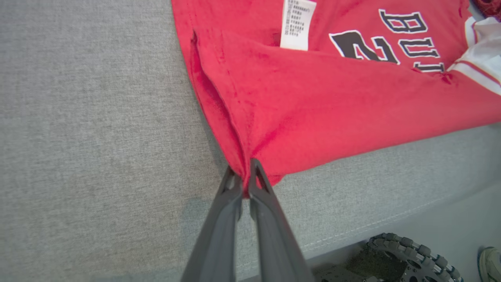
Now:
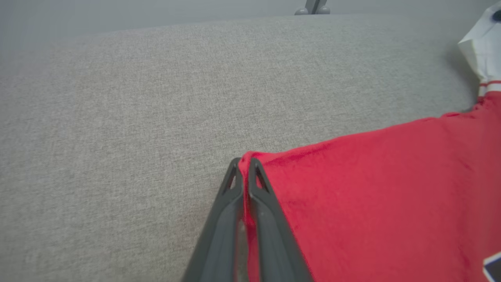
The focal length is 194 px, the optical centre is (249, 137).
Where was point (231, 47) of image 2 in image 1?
out of view
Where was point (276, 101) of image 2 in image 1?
out of view
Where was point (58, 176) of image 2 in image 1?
out of view
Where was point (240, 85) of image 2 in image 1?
out of view
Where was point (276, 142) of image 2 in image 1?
out of view
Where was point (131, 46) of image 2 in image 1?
out of view
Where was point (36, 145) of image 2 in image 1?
out of view
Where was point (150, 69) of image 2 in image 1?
out of view
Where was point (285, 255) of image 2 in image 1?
on the gripper
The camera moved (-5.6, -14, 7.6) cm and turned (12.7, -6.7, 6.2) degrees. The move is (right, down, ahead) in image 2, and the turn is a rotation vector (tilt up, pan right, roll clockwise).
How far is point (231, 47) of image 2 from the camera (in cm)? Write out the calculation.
Match in image 1: out of view, so can't triangulate
Estimated depth ≈ 20.9 cm
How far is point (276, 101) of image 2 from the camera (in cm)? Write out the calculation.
Match in image 1: out of view, so can't triangulate
Estimated depth ≈ 16.5 cm
